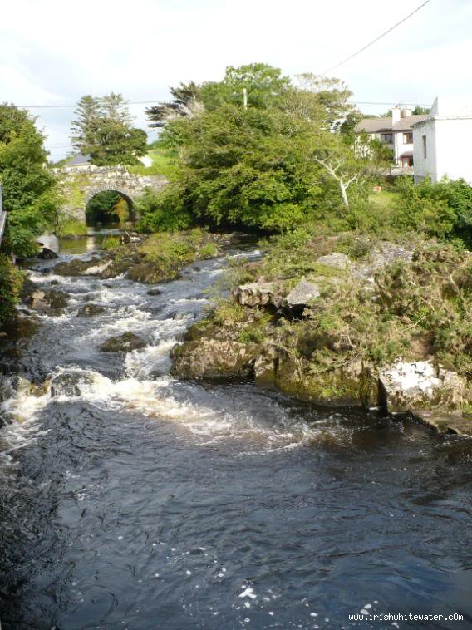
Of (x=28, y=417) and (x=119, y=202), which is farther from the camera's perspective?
(x=119, y=202)

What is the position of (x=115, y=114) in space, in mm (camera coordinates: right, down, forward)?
(-12358, -20512, 59188)

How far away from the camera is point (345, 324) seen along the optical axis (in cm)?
1485

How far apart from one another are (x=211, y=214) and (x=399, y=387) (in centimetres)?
2506

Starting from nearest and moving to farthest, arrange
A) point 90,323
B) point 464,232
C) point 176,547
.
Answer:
point 176,547
point 90,323
point 464,232

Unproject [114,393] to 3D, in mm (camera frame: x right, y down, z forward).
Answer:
(-3337, 2153, 15875)

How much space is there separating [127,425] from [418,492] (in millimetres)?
6833

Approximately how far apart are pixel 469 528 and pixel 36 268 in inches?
1038

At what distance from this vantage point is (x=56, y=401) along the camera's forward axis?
15352mm

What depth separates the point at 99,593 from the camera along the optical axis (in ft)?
27.7

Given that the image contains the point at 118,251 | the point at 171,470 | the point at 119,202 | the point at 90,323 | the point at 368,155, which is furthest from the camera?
the point at 119,202

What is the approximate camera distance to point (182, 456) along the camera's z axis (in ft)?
40.4

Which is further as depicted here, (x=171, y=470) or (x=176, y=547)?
(x=171, y=470)

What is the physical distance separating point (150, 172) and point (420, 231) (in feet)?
83.4

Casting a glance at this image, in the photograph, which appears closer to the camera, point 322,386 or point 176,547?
point 176,547

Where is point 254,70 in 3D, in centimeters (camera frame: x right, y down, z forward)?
(135, -1766, 4178)

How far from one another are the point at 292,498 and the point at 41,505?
461 centimetres

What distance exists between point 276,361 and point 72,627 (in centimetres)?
950

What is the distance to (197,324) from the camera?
1888cm

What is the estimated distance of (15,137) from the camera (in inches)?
1174

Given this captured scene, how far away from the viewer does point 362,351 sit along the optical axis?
14539 mm

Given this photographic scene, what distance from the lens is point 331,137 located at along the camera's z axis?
109 feet

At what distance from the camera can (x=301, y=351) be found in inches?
623
